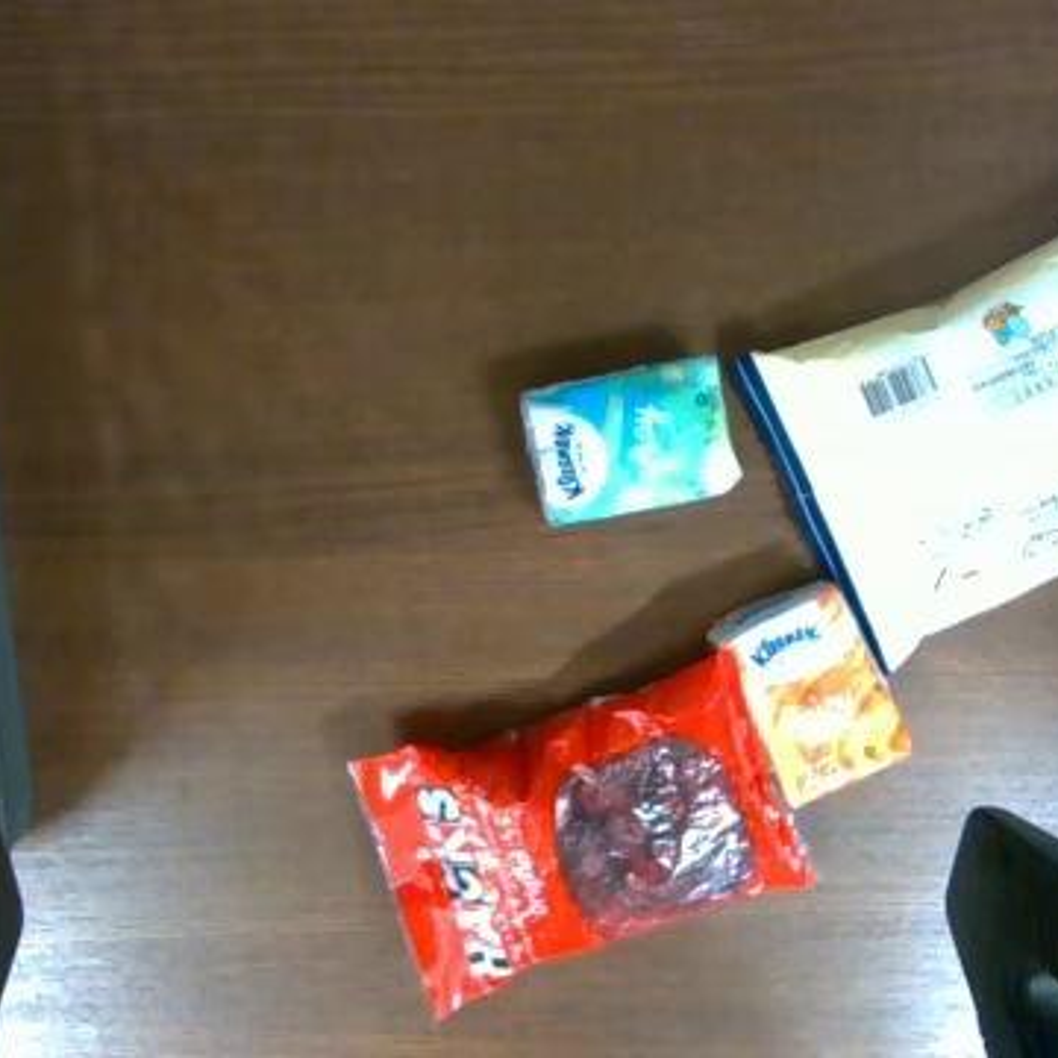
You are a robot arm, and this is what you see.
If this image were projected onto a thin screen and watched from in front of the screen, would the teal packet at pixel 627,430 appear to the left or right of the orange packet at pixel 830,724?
Left.
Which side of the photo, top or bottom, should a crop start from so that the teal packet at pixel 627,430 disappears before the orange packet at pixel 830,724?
Top.
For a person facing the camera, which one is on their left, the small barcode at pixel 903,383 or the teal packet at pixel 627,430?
The small barcode.
